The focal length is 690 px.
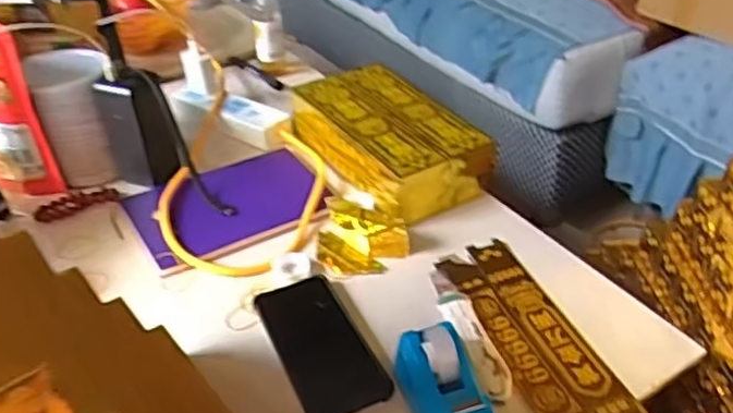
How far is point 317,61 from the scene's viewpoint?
2.258m

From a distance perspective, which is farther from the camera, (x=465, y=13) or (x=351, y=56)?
(x=351, y=56)

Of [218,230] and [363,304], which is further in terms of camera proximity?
[218,230]

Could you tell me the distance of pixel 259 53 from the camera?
1073 mm

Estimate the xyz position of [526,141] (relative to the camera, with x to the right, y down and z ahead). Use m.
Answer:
(0.350, -0.142, 1.496)

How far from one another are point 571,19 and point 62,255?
1.082 meters

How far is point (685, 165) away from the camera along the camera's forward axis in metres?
1.272

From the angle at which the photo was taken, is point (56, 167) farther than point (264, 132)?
No

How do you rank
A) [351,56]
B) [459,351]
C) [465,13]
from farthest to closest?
[351,56] → [465,13] → [459,351]

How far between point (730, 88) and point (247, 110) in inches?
33.70

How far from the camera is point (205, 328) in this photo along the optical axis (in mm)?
655

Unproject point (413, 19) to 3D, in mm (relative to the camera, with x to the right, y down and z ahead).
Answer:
(116, -452, 1702)

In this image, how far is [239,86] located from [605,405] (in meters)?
0.742

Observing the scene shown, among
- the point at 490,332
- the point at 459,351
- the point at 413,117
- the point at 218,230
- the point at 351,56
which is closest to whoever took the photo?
the point at 459,351

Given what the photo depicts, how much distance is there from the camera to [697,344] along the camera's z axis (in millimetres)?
611

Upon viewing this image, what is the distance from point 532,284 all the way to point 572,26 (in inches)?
33.87

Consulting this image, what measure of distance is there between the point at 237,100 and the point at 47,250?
322 millimetres

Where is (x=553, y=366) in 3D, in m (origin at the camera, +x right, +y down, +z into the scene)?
(0.166, 0.141, 0.593)

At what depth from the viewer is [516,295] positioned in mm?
666

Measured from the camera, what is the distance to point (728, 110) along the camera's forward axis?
1208 mm

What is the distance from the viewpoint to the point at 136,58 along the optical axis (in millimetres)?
1117

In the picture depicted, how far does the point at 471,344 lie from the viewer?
601 millimetres

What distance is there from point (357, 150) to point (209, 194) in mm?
174
